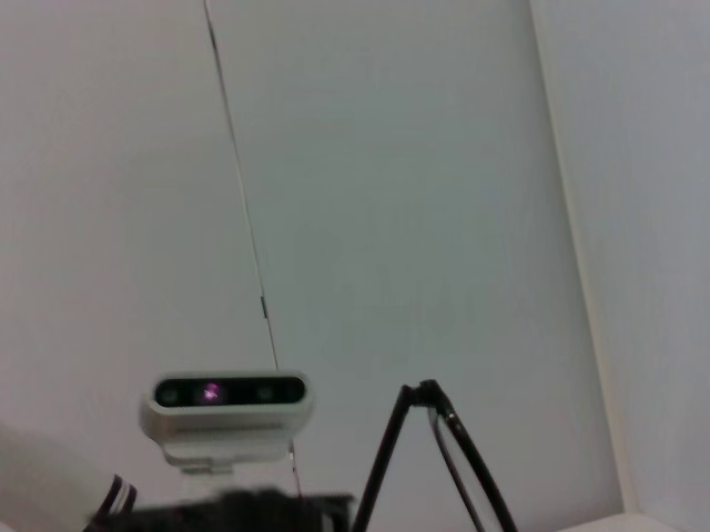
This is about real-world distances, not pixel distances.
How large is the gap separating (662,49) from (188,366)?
613 mm

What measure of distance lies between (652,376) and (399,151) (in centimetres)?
38.8

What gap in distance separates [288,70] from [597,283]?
448mm

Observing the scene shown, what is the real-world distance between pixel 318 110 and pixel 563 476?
0.546m

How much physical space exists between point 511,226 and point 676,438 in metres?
0.300

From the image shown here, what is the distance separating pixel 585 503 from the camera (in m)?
0.855

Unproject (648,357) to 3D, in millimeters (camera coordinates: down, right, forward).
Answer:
(101, 320, 758)

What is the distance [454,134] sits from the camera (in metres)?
0.826

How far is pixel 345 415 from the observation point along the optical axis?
813mm

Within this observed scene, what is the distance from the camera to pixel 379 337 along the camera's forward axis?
0.817 meters

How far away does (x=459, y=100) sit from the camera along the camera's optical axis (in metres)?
0.825

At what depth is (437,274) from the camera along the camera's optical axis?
0.826 metres

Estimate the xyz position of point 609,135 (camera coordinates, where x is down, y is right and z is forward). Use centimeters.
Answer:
(-14.8, 27.7, 76.1)

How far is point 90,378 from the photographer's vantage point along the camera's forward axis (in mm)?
767

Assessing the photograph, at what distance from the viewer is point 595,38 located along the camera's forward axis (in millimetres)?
757

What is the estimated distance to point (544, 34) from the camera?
0.820 metres

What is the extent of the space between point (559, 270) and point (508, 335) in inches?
4.09

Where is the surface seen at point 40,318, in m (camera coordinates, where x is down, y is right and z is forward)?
(0.057, -0.358, 0.755)
